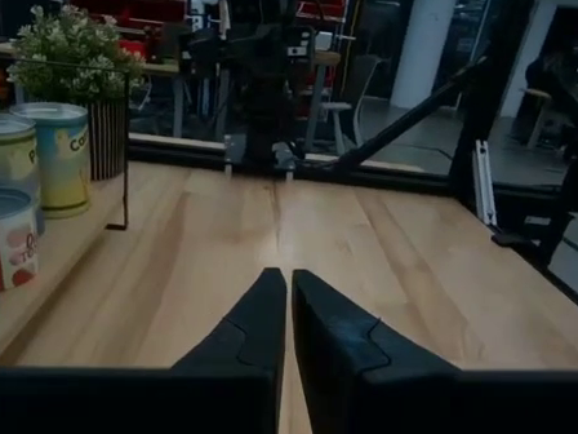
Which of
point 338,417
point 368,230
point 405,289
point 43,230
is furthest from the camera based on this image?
point 368,230

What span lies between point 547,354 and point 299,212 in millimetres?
338

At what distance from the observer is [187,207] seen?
57.4 cm

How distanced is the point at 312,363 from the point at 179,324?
29.2 centimetres

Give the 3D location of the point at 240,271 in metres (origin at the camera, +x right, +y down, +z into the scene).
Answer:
(-0.053, 0.059, 0.445)

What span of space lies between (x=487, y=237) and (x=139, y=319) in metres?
0.521

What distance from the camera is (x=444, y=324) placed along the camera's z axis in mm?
418

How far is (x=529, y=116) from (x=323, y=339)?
527.3cm

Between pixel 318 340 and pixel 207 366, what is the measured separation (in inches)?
1.16

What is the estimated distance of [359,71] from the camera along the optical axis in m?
3.755

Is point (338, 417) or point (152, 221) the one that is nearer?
point (338, 417)

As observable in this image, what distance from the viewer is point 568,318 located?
0.465 meters

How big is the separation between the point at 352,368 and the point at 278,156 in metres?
0.700

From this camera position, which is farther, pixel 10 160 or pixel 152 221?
pixel 152 221

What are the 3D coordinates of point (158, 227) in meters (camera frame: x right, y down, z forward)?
(-0.162, 0.014, 0.504)

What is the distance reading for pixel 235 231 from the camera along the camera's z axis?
53.0 cm

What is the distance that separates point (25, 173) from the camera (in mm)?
326

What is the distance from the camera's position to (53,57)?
1.810 feet

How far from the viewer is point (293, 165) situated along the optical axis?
74.3cm

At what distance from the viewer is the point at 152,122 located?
361.5 centimetres

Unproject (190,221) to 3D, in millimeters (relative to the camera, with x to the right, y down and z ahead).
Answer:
(-128, 6, 533)

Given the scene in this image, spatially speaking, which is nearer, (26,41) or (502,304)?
(502,304)

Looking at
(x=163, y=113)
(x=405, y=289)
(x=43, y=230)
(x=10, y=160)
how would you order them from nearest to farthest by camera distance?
(x=10, y=160), (x=43, y=230), (x=405, y=289), (x=163, y=113)
